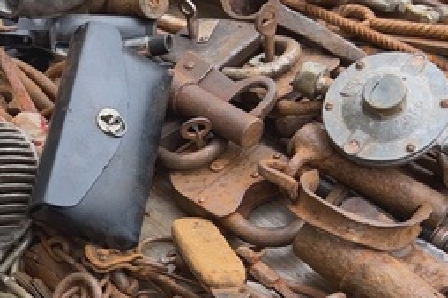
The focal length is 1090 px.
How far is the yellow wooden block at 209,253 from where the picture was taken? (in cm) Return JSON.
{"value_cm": 94.4}

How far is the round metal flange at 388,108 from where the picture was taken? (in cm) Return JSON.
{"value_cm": 96.2}

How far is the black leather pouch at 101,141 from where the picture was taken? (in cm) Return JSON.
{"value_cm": 100.2}

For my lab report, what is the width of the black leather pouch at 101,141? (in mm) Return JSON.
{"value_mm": 99}

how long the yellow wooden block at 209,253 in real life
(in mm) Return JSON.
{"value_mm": 78}

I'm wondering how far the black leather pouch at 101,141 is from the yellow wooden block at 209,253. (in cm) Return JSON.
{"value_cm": 14.9}

